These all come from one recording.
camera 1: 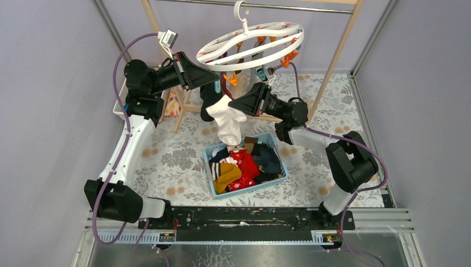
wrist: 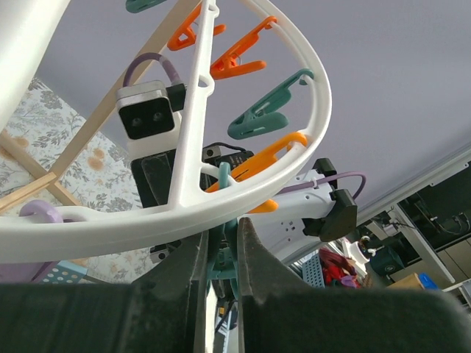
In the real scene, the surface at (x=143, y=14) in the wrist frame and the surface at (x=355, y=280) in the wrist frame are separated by 38.7 inches, point to point.
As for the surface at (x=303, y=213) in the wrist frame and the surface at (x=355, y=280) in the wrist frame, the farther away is the surface at (x=355, y=280) in the wrist frame.
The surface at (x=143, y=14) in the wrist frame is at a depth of 29.1 inches.
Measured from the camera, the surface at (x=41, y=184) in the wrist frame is 22.8 inches away.
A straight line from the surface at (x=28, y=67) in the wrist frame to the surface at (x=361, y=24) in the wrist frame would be 28.6 inches long.
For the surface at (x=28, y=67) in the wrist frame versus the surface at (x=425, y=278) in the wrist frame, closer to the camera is the surface at (x=28, y=67) in the wrist frame.
